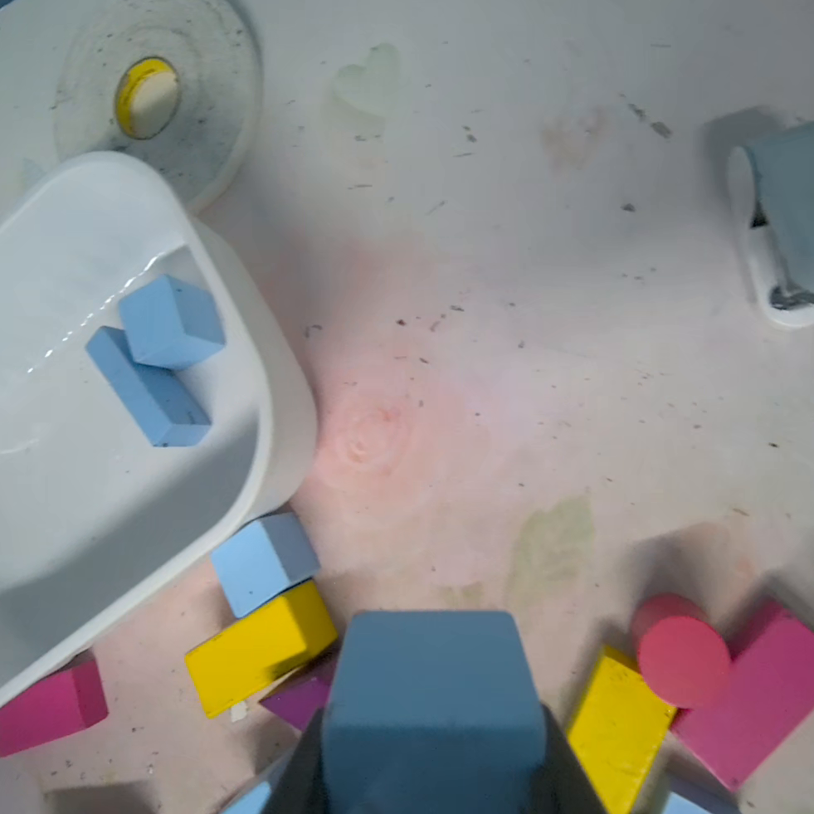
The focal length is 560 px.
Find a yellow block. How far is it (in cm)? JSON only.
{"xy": [281, 636], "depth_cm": 23.7}
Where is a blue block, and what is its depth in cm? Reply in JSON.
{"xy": [159, 404], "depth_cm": 25.7}
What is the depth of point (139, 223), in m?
0.276
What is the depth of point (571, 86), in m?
0.245
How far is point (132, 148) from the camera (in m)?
0.300
